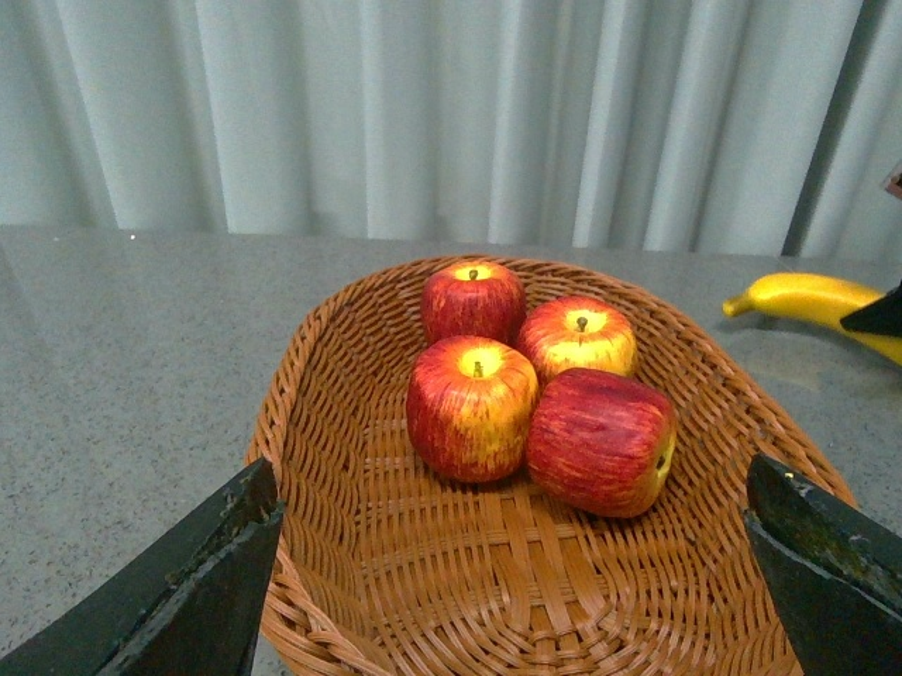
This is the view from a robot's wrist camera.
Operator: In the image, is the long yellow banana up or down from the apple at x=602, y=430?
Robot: up
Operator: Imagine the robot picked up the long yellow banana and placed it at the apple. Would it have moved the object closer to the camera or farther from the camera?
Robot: closer
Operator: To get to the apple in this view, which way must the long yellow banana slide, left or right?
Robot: left
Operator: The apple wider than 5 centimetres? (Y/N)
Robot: Y.
